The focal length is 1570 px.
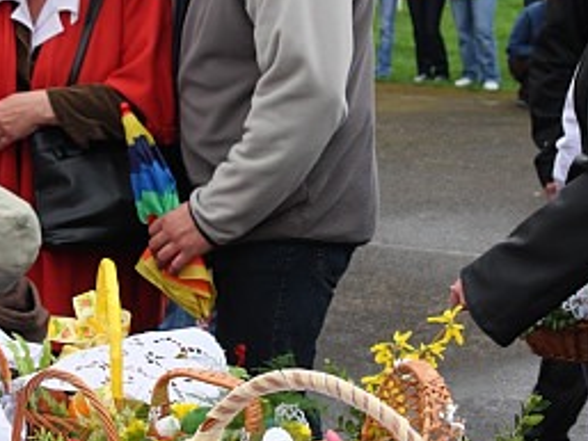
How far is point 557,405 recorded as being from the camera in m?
4.53

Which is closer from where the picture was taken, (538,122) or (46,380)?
(46,380)

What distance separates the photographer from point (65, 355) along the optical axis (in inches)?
104

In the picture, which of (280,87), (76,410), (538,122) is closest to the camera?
(76,410)

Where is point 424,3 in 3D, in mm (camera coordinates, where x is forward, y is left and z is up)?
(13890, -1157, 1927)

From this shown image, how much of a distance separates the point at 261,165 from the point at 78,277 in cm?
65

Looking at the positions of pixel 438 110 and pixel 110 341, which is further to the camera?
pixel 438 110

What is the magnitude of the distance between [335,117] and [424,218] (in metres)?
5.13

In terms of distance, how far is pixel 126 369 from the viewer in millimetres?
2560

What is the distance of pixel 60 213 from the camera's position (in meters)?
3.58

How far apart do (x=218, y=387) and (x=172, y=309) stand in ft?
5.97

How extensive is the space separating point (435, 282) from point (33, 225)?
4136 millimetres

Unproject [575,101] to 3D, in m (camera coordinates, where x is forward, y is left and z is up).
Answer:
(2.97, -0.53, 0.22)

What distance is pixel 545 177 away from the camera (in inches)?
186

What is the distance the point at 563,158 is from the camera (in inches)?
133

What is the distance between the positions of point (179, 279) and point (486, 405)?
2.19m

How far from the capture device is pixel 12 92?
3724 mm

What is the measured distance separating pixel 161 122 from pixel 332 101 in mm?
531

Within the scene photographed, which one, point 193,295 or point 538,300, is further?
point 193,295

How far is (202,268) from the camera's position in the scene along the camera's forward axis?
11.3 feet

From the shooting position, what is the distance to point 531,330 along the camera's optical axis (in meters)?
2.95

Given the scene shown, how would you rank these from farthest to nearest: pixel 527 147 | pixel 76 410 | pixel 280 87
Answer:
pixel 527 147 > pixel 280 87 > pixel 76 410

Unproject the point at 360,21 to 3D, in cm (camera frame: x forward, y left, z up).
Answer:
(350, -15, 44)
